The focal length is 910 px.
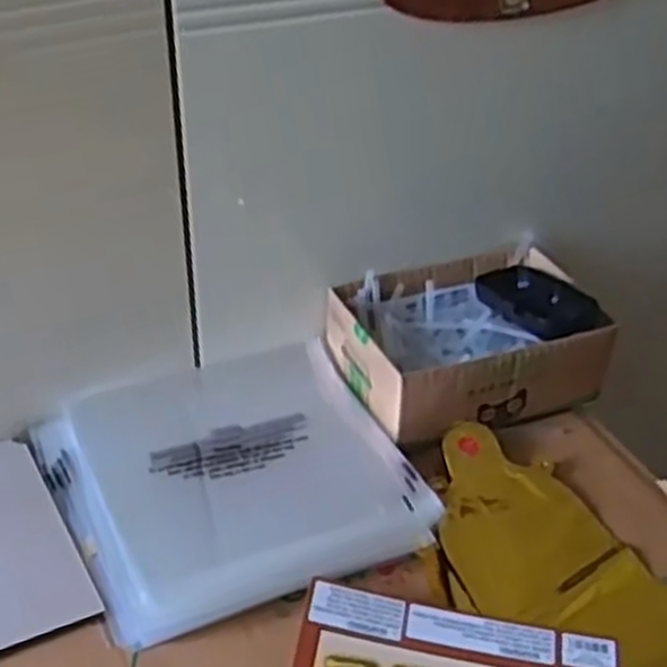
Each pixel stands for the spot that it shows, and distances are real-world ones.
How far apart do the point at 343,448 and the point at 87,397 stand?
0.634ft

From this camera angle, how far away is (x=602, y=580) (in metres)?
0.59

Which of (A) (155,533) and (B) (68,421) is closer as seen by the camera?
(A) (155,533)

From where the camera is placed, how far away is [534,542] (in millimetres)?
621

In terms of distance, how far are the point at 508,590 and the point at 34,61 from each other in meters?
0.49

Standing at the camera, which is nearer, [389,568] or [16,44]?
[389,568]

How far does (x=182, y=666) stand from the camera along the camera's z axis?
0.52 m

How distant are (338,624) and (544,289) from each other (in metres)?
0.34

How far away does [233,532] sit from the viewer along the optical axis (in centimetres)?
59.4

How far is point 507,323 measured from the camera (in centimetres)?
69.8

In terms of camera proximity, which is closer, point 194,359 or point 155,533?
point 155,533

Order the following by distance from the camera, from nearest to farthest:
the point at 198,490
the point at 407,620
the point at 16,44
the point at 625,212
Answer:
the point at 407,620, the point at 198,490, the point at 16,44, the point at 625,212

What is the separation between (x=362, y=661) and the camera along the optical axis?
512mm

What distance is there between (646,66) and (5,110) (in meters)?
0.51

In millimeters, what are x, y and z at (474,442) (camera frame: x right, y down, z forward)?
(103, 81, 661)

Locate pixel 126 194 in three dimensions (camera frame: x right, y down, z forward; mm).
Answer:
(-157, -100, 723)

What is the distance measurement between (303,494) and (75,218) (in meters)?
0.28

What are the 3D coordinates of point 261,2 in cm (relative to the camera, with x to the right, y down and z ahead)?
(-7.0, -31.0, 95.9)

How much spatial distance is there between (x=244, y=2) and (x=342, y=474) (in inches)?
21.12

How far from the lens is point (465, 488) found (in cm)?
64.8

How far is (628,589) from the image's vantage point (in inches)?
22.94

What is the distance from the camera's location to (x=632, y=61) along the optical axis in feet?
2.69

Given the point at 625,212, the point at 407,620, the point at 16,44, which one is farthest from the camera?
the point at 625,212
